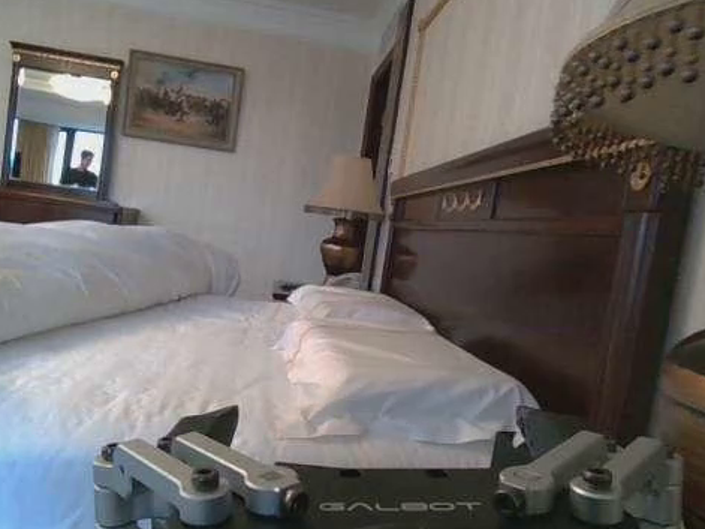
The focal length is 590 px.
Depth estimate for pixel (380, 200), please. 3303 mm
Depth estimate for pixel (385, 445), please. 906 mm
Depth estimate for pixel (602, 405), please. 896 mm
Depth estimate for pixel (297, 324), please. 1510 mm
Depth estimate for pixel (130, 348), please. 1358 mm
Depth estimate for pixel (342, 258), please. 3103 mm
